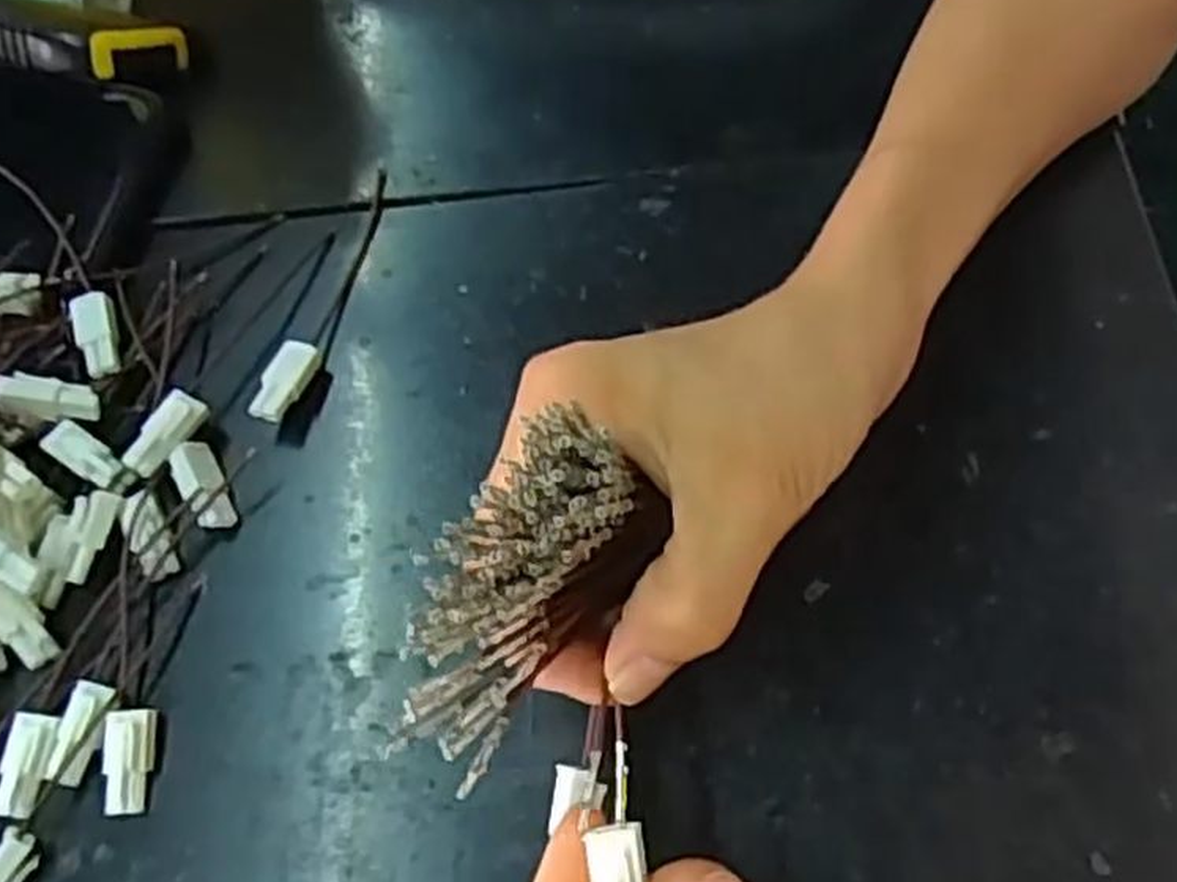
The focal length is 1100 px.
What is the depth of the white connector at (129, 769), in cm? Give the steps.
Endpoints: (131, 708), (125, 818)
True span ≈ 2.8 cm
Span in the image = √((131 - 125)² + (818 - 708)²) = 110 px
Distance = focal length × true span / span in the image = 1100 × 2.8 / 110 = 28.0 cm
